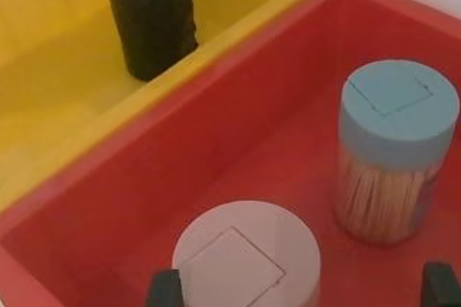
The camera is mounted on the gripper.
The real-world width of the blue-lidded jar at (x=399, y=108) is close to 4.3 cm.
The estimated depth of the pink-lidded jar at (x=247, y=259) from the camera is 18.9 cm.
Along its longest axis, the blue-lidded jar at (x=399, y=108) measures 9.0 cm.
